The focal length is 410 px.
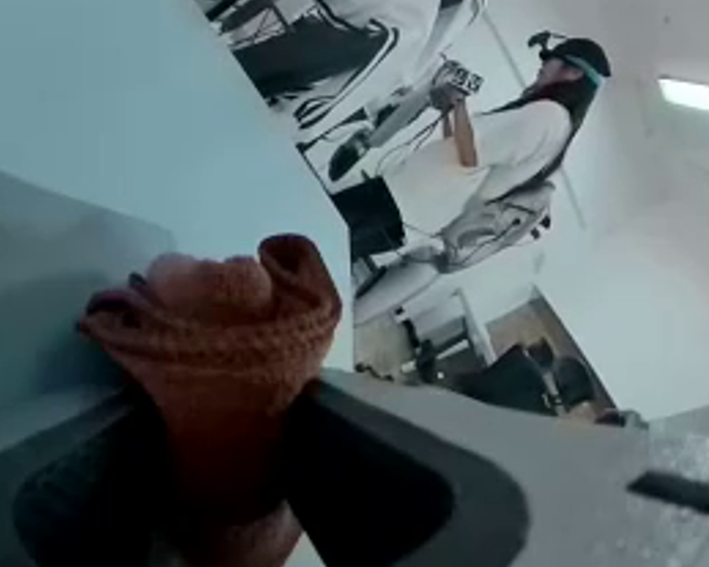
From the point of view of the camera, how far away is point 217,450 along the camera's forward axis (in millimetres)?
90

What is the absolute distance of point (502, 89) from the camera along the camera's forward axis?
144.23 inches

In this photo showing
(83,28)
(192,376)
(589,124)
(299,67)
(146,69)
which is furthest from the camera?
(589,124)

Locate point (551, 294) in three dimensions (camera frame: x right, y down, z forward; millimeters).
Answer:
(2162, 181, 4755)

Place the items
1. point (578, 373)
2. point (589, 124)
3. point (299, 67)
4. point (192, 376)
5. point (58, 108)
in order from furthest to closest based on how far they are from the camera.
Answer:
point (589, 124), point (578, 373), point (299, 67), point (58, 108), point (192, 376)

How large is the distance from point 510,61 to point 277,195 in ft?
13.06

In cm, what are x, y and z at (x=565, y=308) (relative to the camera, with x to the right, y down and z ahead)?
(234.2, 34.0, 480.7)

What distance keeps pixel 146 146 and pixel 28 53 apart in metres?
0.08

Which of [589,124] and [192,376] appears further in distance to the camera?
[589,124]

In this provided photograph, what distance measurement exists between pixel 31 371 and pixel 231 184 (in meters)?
0.22

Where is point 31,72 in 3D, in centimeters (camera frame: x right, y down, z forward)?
(-13.3, -8.5, 12.2)

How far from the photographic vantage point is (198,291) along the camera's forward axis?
0.280 ft

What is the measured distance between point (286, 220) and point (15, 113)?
0.26 m

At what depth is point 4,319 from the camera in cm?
8.4

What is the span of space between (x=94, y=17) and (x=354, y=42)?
537mm

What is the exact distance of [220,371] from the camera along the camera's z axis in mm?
82

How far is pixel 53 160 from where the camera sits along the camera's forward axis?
0.402 ft

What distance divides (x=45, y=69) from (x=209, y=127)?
16.0 cm

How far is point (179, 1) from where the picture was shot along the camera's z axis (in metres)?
0.37

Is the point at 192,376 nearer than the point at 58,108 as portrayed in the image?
Yes

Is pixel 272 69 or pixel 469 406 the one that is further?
pixel 272 69

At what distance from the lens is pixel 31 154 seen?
0.11 m

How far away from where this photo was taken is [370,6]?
25.28 inches
